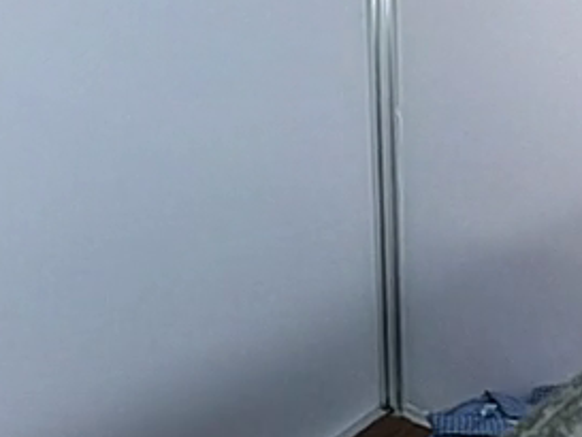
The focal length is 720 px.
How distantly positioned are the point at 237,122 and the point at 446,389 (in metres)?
0.590

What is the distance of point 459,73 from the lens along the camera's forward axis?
1033mm

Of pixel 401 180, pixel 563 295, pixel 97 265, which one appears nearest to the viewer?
pixel 97 265

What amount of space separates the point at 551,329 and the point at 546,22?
45.1 cm

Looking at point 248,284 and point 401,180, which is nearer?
point 248,284

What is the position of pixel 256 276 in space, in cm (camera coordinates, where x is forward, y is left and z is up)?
(97.8, 4.7, -7.8)

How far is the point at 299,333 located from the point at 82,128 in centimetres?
46.9

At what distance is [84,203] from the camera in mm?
767

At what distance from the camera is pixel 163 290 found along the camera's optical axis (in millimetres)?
864

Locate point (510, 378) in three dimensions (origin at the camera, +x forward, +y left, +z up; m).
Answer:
(1.085, -0.345, -0.257)

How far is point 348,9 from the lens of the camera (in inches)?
41.21

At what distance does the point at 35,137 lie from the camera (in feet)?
2.341

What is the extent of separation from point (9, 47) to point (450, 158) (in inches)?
26.42

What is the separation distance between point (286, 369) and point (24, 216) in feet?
1.587

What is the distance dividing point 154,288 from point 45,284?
0.150 m

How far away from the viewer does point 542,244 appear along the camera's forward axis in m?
0.999

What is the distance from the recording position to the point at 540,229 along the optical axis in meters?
0.997

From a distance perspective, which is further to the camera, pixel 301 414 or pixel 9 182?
pixel 301 414

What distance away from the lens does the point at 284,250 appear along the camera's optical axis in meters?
1.011

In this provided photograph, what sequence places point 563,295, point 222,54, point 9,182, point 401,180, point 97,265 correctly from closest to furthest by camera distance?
point 9,182
point 97,265
point 222,54
point 563,295
point 401,180

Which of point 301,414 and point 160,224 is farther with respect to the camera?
point 301,414

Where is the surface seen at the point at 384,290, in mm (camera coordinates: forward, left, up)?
(1197, -157, -122)

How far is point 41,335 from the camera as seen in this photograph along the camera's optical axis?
74.6 centimetres
